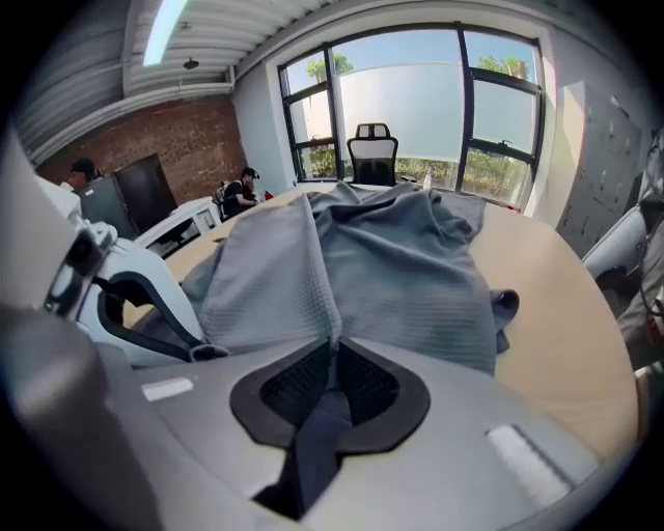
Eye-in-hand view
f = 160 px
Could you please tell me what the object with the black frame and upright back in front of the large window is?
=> It is an office chair.
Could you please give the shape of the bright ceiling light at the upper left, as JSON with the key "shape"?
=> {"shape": "long and straight, like a bar"}
How much extra distance from the camera does the spot at pixel (330,168) have compared with the spot located at (405,259) in m?
=> 2.05 m farther.
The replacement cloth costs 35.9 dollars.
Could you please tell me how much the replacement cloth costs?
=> The replacement cloth costs 35.9 dollars.
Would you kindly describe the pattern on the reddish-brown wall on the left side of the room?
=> The wall has a brick pattern.
